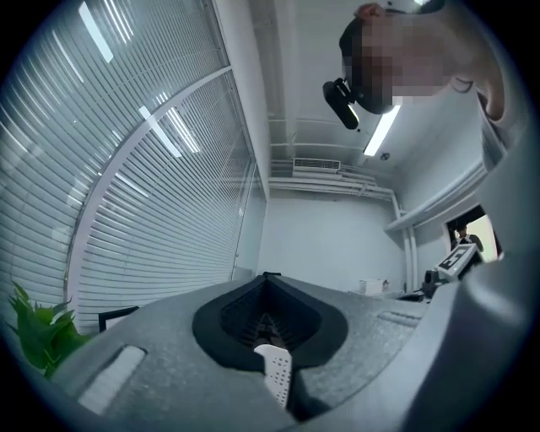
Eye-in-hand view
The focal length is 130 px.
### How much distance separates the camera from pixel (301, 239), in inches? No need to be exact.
98 inches.

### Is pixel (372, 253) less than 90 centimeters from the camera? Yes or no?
No.

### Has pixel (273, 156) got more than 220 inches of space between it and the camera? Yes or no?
No.

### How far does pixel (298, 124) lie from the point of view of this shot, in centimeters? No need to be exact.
200 centimeters.

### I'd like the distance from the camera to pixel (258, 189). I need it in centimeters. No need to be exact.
188 centimeters.

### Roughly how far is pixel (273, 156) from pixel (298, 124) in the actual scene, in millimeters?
923 millimeters.

